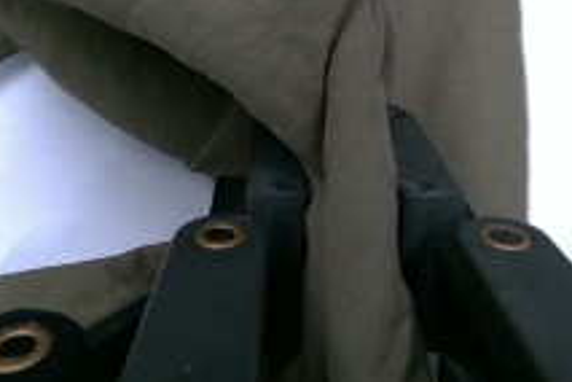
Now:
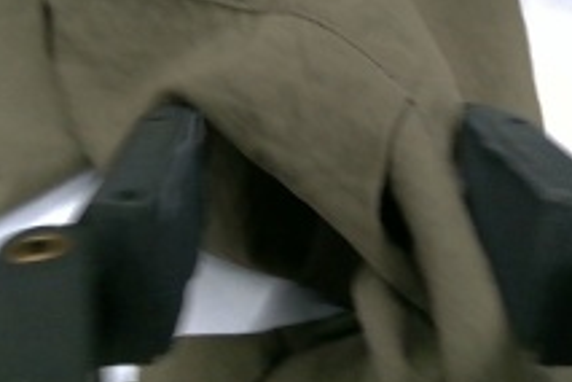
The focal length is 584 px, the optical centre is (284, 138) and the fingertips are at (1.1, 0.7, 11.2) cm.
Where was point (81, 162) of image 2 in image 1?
[2, 43]
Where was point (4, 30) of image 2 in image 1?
out of view
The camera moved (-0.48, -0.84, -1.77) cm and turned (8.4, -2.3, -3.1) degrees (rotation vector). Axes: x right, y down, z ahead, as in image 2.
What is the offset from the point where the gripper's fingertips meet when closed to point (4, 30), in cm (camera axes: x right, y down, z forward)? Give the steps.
Match in image 1: out of view, so can't triangulate
Depth by eye: about 15.1 cm
Right of the camera = (x - centre x) * depth / focal length = (4 - 284) * 15.1 / 584 = -7.2 cm
Down from the camera = (y - centre y) * depth / focal length = (30 - 138) * 15.1 / 584 = -2.8 cm
Offset = (right, down, depth) - fingertips = (-7.2, -2.8, 15.1) - (1.1, 0.7, 11.2) = (-8.3, -3.5, 3.9) cm
Between the fingers? no
